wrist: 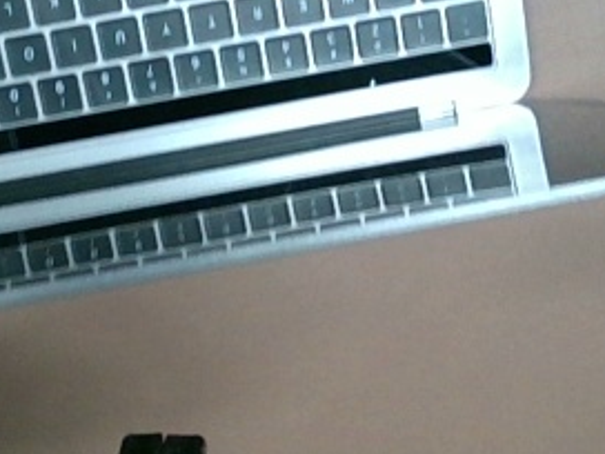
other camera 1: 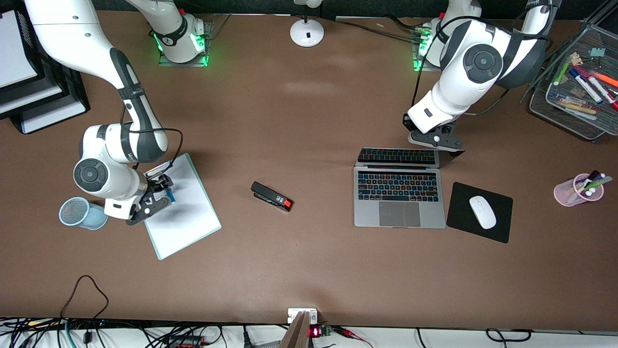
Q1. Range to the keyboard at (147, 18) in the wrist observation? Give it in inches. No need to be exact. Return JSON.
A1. {"result_in": 13}

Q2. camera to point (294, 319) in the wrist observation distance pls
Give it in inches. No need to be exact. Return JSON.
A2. {"result_in": 15}

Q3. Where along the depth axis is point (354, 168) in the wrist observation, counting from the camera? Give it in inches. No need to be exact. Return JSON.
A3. {"result_in": 14}

